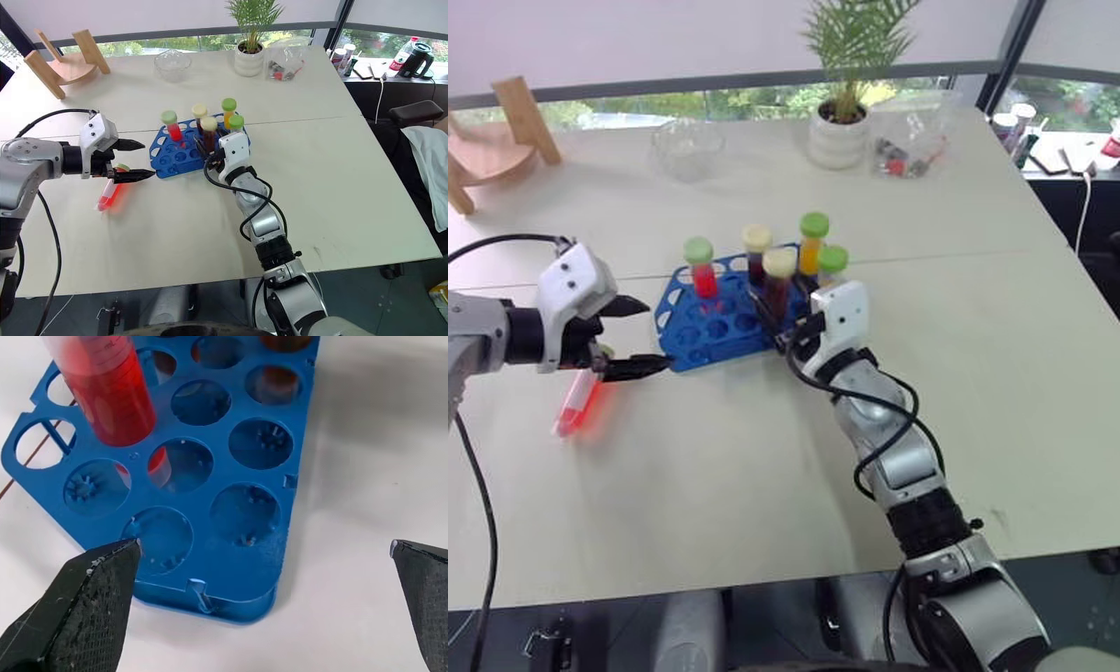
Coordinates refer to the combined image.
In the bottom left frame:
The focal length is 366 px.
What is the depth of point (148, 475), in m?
0.153
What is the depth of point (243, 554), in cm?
13.8
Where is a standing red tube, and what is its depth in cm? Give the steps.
Position in the image: (112, 390)
Endpoints: (64, 380), (131, 338)
Apparent size = sqrt((131 - 64)^2 + (380 - 338)^2) = 79 px
Physical size ≈ 2.7 cm
Distance = focal length * physical size / apparent size = 366 * 2.7 / 79 = 12.5 cm
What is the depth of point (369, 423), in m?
0.215
